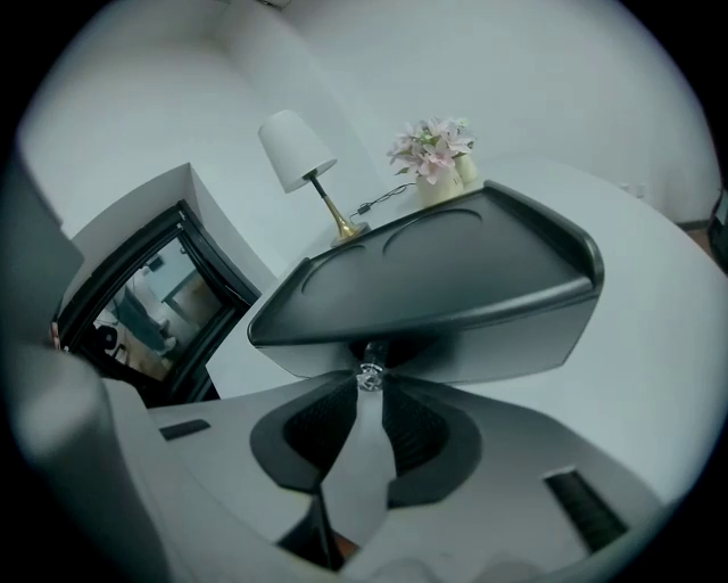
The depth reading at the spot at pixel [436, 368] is three inches.
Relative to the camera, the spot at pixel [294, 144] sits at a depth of eleven inches.
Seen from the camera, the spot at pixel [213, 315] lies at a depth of forty-three inches.
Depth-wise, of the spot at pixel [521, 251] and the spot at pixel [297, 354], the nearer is the spot at pixel [521, 251].
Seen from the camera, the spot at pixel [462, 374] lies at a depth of three inches.
